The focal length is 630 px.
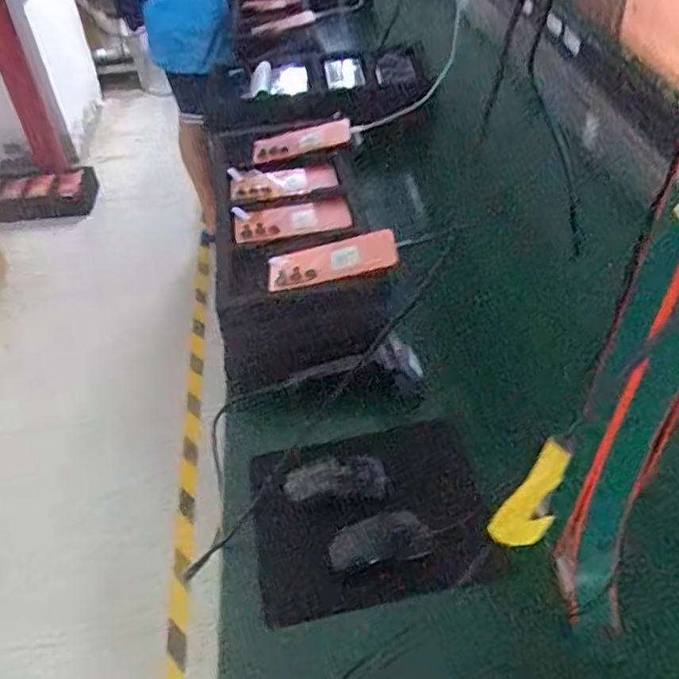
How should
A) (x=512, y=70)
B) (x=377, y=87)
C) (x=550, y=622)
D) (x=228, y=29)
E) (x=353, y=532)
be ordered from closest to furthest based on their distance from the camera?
(x=550, y=622)
(x=353, y=532)
(x=512, y=70)
(x=377, y=87)
(x=228, y=29)

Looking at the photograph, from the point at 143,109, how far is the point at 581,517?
2.617 metres

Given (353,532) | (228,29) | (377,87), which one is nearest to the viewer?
(353,532)

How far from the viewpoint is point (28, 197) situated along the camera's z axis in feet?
8.302

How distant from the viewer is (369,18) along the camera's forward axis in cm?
187.2

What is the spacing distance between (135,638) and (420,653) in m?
0.940

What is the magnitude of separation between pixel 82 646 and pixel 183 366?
0.805 m

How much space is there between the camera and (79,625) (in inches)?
53.04

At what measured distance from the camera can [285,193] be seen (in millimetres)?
1016

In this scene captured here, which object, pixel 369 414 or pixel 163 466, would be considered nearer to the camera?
pixel 369 414

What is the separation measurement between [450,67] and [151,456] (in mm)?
1193

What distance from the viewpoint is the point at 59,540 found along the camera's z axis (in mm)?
1465

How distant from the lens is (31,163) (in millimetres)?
2560

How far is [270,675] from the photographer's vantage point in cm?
59.5

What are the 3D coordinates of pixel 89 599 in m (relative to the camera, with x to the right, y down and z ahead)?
(-0.546, 0.567, 1.377)

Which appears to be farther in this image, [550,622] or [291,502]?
[291,502]

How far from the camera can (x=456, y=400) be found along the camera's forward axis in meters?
0.750

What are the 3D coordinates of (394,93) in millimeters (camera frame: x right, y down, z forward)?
(125, -561, 1436)

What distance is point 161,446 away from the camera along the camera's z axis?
170.1 cm

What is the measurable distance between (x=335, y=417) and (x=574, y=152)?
1.644 ft

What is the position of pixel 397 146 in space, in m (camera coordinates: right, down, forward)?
(0.102, -0.338, 1.103)

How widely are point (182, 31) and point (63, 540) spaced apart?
61.95 inches

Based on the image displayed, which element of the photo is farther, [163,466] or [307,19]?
[307,19]
